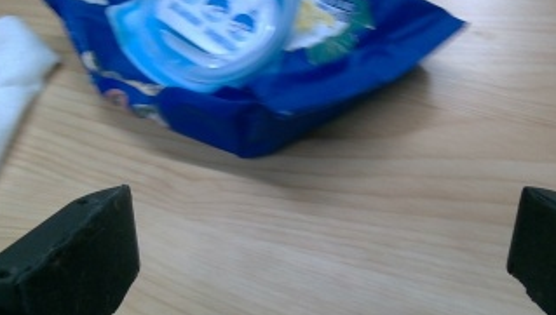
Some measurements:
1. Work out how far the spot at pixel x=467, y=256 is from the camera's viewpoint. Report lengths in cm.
approximately 13.5cm
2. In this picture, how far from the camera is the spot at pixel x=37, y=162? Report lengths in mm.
approximately 194mm
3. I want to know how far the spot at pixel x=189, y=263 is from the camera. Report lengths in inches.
approximately 5.9in
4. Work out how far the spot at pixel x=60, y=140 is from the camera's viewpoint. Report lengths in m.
approximately 0.202m
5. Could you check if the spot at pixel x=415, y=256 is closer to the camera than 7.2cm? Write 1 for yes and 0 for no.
0
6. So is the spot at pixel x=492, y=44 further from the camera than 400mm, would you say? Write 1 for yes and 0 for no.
0
